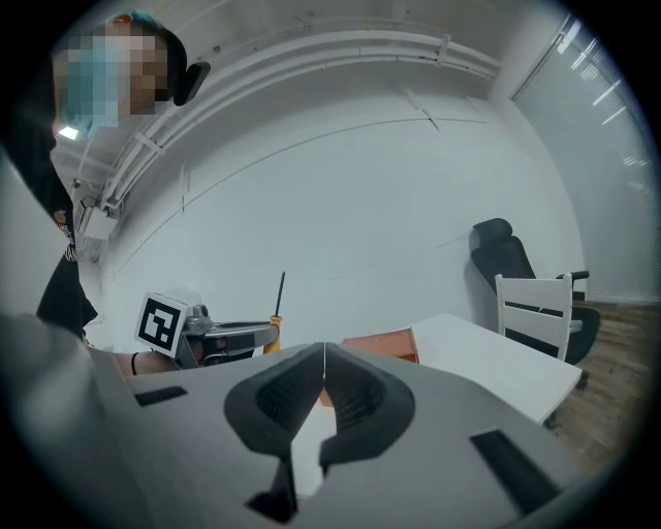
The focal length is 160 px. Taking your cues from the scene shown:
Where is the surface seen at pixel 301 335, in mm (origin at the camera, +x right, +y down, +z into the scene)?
(-187, 461, 948)

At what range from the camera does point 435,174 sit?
902mm

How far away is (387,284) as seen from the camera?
35.54 inches

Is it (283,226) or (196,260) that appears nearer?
(283,226)

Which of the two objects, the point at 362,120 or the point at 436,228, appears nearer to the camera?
the point at 436,228

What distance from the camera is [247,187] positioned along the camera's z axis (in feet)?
3.51

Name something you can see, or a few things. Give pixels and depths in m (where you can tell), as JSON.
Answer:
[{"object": "raised screwdriver", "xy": [279, 300]}, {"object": "black office chair", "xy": [501, 253]}, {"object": "box", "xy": [377, 346], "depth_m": 0.444}]

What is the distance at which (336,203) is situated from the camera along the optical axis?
974mm

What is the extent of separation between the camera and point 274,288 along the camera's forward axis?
0.99 metres

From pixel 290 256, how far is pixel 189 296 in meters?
0.99

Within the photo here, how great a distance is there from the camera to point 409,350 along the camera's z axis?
357 mm

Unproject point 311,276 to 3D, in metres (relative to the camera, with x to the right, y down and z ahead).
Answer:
(-0.116, 0.078, 0.963)

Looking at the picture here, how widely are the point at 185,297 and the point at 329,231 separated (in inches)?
51.50

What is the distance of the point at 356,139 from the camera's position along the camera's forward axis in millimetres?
989

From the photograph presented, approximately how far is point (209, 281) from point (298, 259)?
2.598 feet

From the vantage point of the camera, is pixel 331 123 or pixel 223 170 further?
pixel 223 170

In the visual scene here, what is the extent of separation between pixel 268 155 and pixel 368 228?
100.2 centimetres

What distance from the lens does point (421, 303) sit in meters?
0.87
